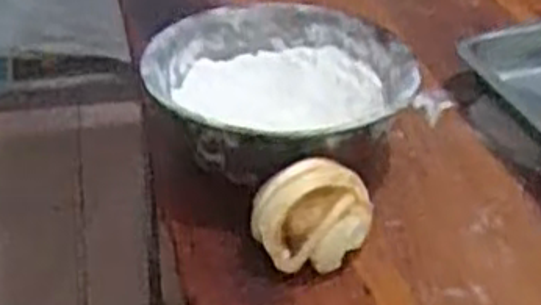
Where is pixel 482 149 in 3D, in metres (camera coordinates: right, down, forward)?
(0.188, -0.003, 0.881)

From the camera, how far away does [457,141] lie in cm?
89.7

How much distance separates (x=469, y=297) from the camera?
2.318 ft

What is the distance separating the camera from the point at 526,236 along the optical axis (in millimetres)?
762

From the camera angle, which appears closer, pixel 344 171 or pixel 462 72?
pixel 344 171

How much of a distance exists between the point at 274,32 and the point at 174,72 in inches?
4.66

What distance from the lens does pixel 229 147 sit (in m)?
0.769

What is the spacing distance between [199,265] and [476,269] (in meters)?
0.202

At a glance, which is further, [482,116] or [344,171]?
[482,116]

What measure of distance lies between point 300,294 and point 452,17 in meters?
0.613

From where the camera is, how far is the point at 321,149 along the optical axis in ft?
2.492

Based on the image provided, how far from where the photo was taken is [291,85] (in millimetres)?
930

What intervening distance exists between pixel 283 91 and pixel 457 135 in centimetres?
16.5

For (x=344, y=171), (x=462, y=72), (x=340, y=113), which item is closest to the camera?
(x=344, y=171)

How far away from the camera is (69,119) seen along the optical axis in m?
2.364

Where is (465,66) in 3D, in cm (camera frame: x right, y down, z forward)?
(19.4, -8.6, 98.6)

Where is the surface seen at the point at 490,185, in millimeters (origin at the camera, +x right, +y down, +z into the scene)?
(182, 27, 827)

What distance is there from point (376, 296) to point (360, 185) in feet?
0.285

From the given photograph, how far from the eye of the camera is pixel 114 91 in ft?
7.577

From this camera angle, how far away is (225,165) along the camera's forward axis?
2.623 ft

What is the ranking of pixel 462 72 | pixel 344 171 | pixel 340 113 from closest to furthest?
pixel 344 171
pixel 340 113
pixel 462 72

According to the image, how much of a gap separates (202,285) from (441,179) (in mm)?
240

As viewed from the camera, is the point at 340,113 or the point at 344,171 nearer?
the point at 344,171
